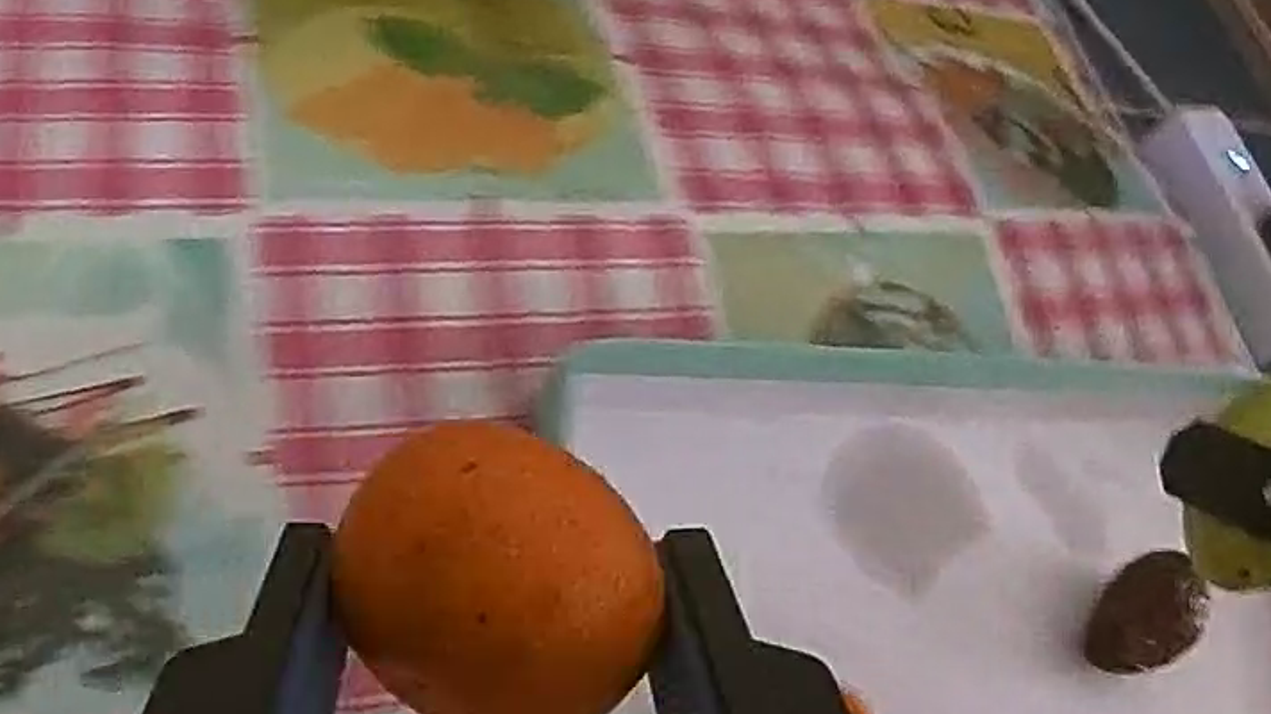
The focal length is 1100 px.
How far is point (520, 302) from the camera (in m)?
0.28
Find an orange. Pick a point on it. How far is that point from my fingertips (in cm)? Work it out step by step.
Where the fingertips would meet: pixel (480, 551), depth ≈ 13.1 cm
Orange: pixel (498, 584), depth ≈ 9.8 cm
Ahead = object depth - fingertip depth = 9.8 - 13.1 = -3.3 cm
Right of the fingertips ≈ 0.2 cm
Down from the fingertips ≈ -0.5 cm
Straight-line distance = √(ahead² + right² + down²) = √((-3.3)² + 0.2² + (-0.5)²) = 3.3 cm
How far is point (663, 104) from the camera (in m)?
0.34
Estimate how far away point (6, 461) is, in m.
0.23
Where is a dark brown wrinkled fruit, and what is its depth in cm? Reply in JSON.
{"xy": [1154, 609], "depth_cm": 26.5}
